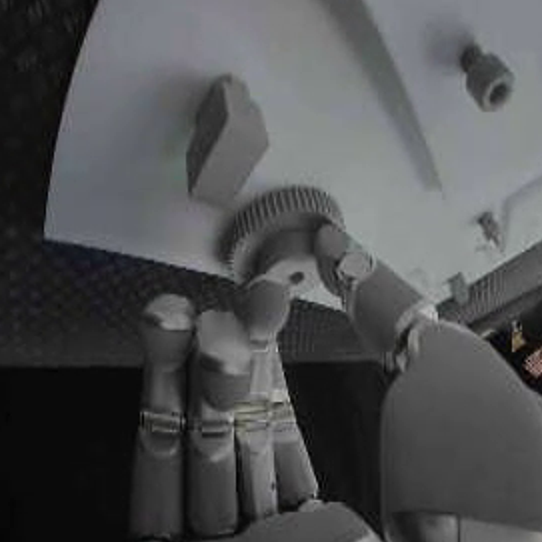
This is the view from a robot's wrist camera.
less depth (the small round peg at x=487, y=77 vs the small toothed gear at x=275, y=233):
The small round peg
estimated depth of the surface at x=209, y=227:
12cm
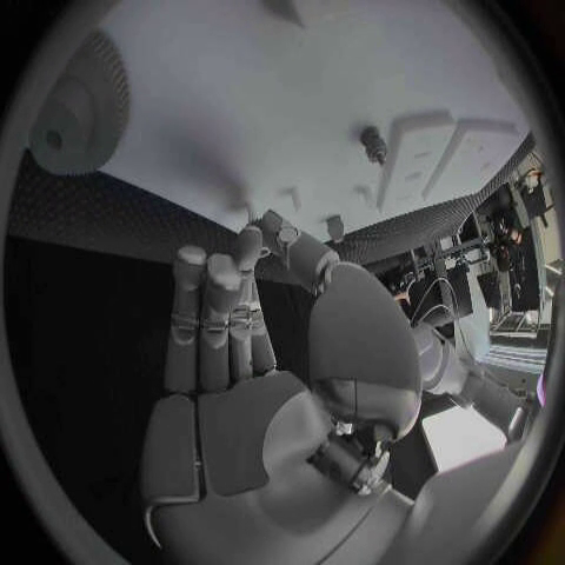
less depth (the surface at x=354, y=148 vs the surface at x=391, y=178):
The surface at x=354, y=148
estimated depth of the surface at x=174, y=221:
13cm
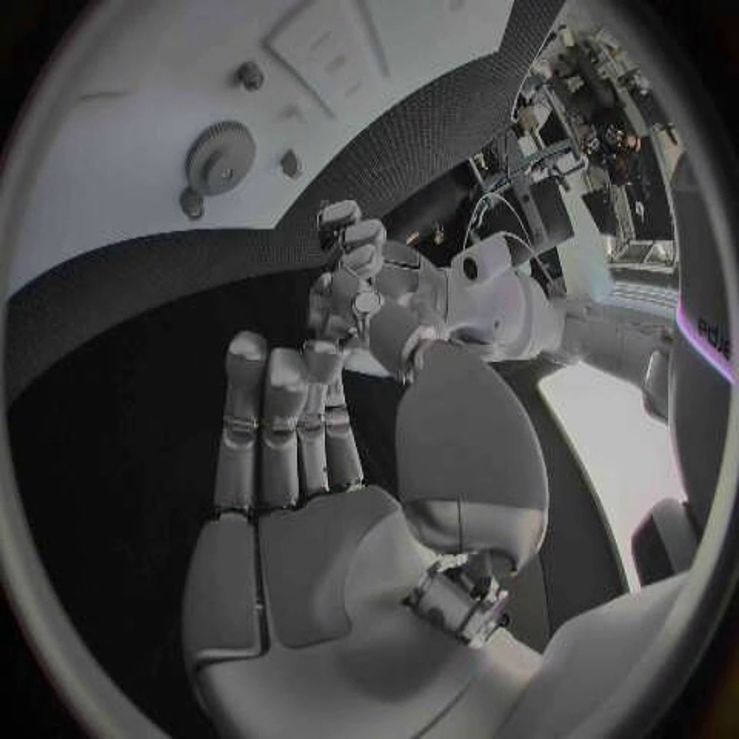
less depth (the surface at x=299, y=234 vs the surface at x=305, y=157):
The surface at x=305, y=157
estimated depth of the surface at x=253, y=240:
28cm
